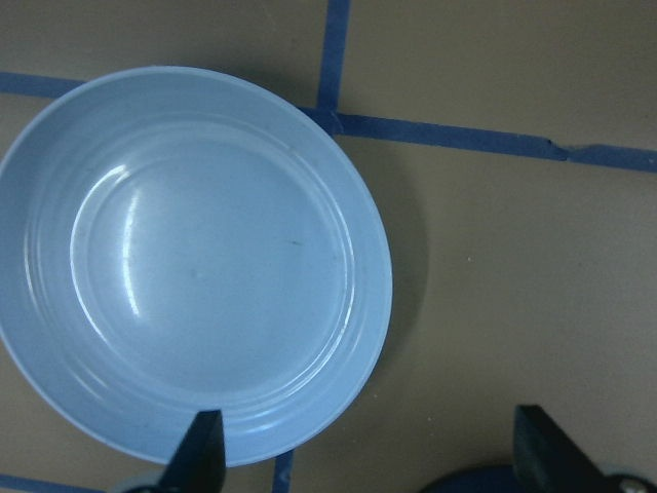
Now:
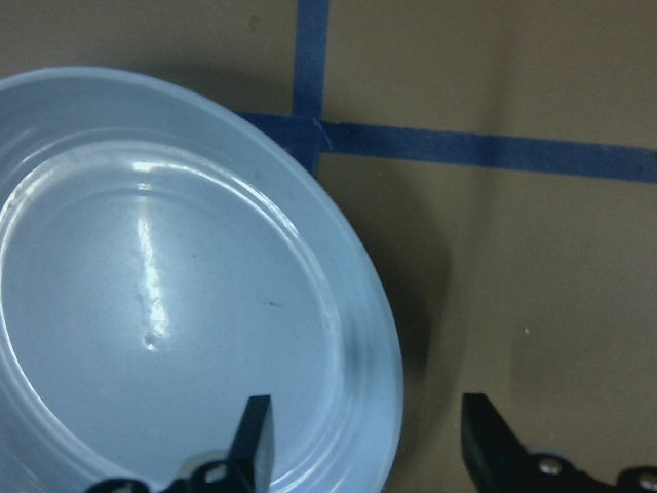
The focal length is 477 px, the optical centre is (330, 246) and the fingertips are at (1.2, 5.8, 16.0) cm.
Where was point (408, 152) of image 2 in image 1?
[395, 136]
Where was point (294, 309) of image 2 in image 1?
[310, 246]
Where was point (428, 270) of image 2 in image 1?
[405, 219]
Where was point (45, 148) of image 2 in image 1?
[130, 125]
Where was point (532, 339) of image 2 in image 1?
[473, 265]
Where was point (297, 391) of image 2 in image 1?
[308, 309]
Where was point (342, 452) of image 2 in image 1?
[341, 353]
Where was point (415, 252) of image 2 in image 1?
[397, 205]
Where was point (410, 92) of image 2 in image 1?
[397, 96]
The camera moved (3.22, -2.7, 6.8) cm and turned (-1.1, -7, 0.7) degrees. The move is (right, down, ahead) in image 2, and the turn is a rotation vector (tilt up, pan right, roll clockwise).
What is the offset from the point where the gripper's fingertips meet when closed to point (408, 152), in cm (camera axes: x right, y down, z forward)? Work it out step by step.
Same point in image 1: (395, 136)
Lens distortion: small
Corrected for the turn = (395, 136) rotated by (1.1, 7, -0.7) degrees = (455, 122)
Shift in x = 455 - 408 = 47 px
Pixels from centre = 455 - 330 = 125 px
Depth = (focal length * move right - pixels from centre * move ahead) / shift = (477 * 3.22 - 125 * 6.8) / 47 = (1535.94 - 850) / 47 = 685.94 / 47 = 14.6 cm
Right of the camera = (x - centre x) * depth / focal length = (408 - 330) * 14.6 / 477 = 2.4 cm
Down from the camera = (y - centre y) * depth / focal length = (152 - 246) * 14.6 / 477 = -2.9 cm
Offset = (right, down, depth) - fingertips = (2.4, -2.9, 14.6) - (1.2, 5.8, 16.0) = (1.2, -8.7, -1.4) cm
Would the fingertips close on that exact spot? no
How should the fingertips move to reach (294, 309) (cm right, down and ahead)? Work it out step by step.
Same point in image 1: (310, 246)
Lens distortion: small
Corrected for the turn = (310, 246) rotated by (1.1, 7, -0.7) degrees = (368, 237)
Shift in x = 368 - 294 = 74 px
Pixels from centre = 368 - 330 = 38 px
Depth = (focal length * move right - pixels from centre * move ahead) / shift = (477 * 3.22 - 38 * 6.8) / 74 = (1535.94 - 258.4) / 74 = 1277.54 / 74 = 17.3 cm
Right of the camera = (x - centre x) * depth / focal length = (294 - 330) * 17.3 / 477 = -1.3 cm
Down from the camera = (y - centre y) * depth / focal length = (309 - 246) * 17.3 / 477 = 2.3 cm
Offset = (right, down, depth) - fingertips = (-1.3, 2.3, 17.3) - (1.2, 5.8, 16.0) = (-2.5, -3.5, 1.3) cm
Would the fingertips close on that exact spot? no
